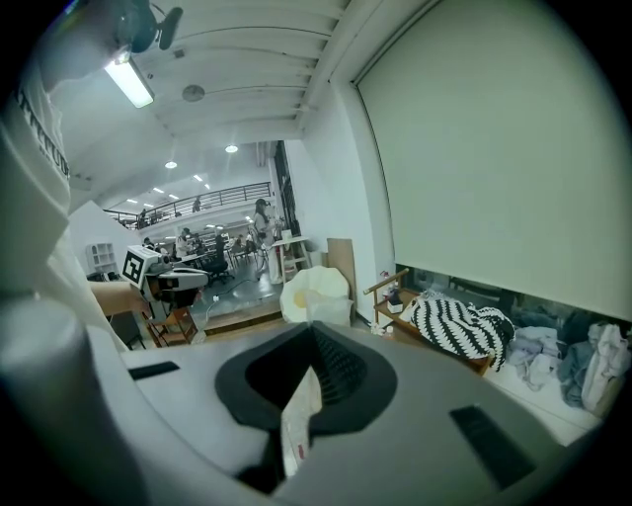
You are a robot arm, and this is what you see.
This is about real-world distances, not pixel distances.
Input: Give an estimate of the distance between the spot at 377,223 and the spot at 245,160.
Output: distance from the spot at 377,223 to the spot at 245,160 is roughly 5.98 m
Input: Say the depth of the spot at 245,160.
Output: The distance between the lens and the spot at 245,160 is 5.06 m.
Input: What is the true 3D distance from the spot at 328,259 to the spot at 211,262?
Output: The distance separating the spot at 328,259 and the spot at 211,262 is roughly 3.02 m.
Input: Between the spot at 328,259 and the spot at 211,262, which is nearer the lens?
Output: The nearer to the camera, of the spot at 211,262 and the spot at 328,259, is the spot at 328,259.
